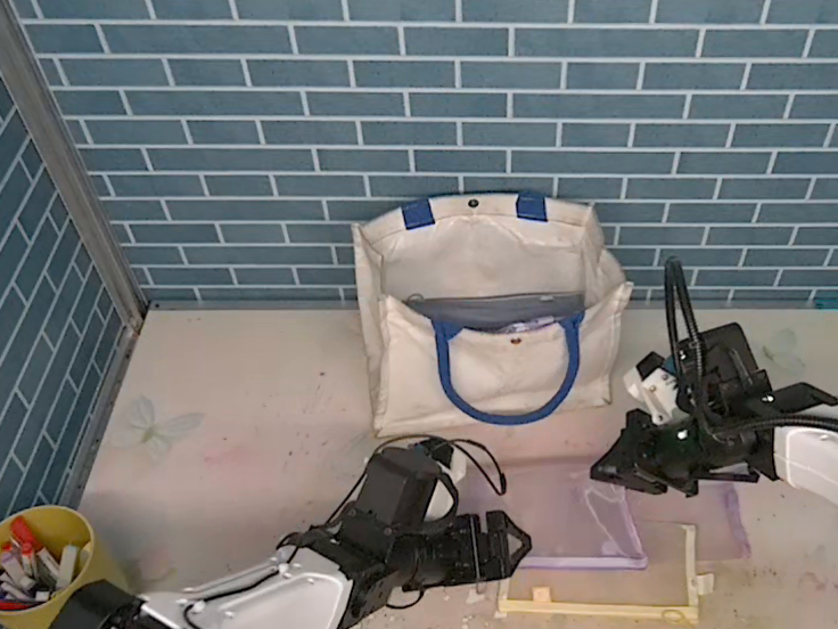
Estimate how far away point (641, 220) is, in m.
1.153
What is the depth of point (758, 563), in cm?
97.8
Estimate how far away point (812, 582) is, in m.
0.962
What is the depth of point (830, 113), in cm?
102.6
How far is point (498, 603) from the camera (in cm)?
93.5
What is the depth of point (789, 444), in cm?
65.7
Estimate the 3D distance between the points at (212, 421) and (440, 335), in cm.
38.3
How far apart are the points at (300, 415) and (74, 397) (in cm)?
30.5
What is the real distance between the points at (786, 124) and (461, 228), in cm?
42.5
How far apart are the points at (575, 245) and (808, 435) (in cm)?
48.9
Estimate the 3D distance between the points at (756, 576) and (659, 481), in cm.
22.8
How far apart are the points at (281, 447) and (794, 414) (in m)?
0.663
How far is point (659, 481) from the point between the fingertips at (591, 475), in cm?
10.0
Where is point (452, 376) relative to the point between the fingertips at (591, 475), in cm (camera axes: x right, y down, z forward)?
-15.4, -10.8, 5.1
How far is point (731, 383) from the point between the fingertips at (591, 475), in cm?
21.9
